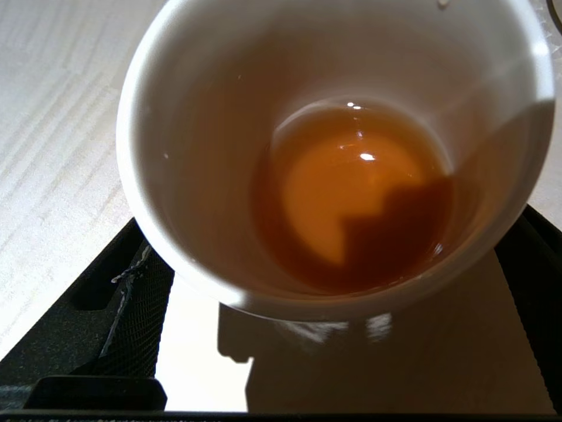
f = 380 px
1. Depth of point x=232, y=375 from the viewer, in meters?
0.153 meters.
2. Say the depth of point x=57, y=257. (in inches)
7.1 inches.
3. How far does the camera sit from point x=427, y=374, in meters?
0.137 meters.
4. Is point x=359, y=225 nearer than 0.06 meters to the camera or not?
No.
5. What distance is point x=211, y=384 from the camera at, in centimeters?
15.4 centimeters.
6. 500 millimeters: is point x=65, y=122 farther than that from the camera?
No.
